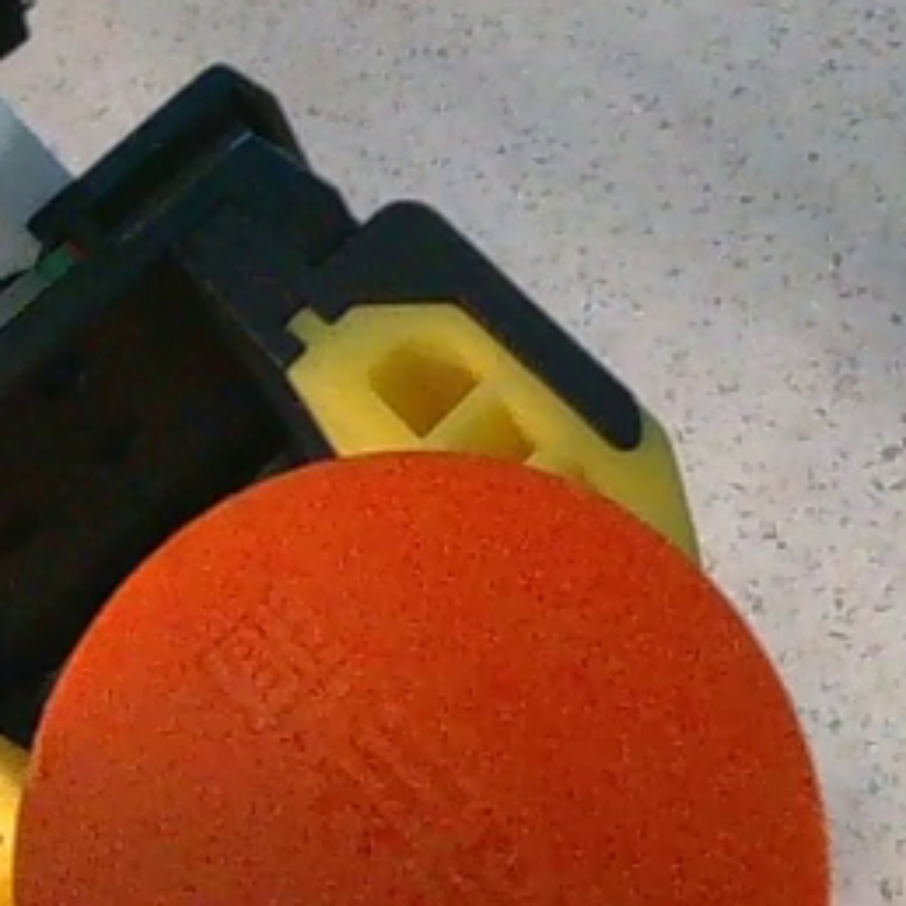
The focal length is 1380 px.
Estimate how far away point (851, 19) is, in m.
0.429
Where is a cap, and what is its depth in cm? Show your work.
Location: (425, 806)
Opposite edges: (22, 794), (820, 794)
Span in the image = 820 - 22 = 798 px
Actual span ~ 4.8 cm
Depth = focal length * actual span / span in the image = 1380 * 4.8 / 798 = 8.3 cm
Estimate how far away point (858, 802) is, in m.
0.337
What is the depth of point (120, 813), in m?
0.081
